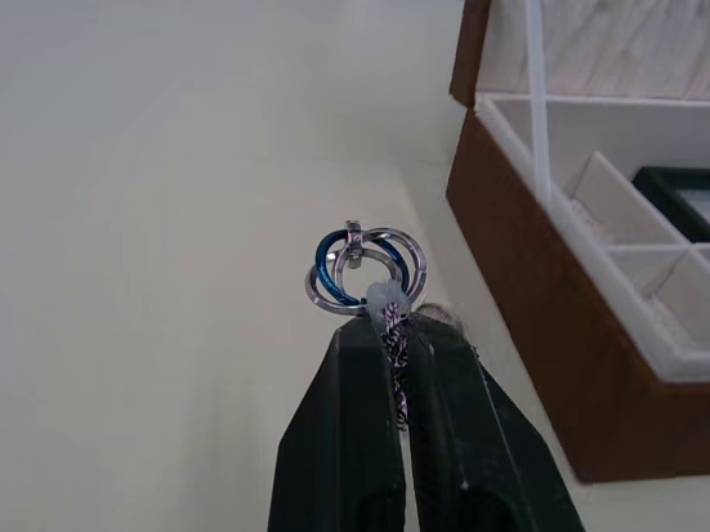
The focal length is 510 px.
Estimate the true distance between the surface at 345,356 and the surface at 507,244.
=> It comes to 147 millimetres.
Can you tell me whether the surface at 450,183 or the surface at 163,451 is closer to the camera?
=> The surface at 163,451 is the nearer one.
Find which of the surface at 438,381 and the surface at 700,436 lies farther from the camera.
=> It's the surface at 700,436.
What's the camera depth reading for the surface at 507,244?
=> It's 209 millimetres away.
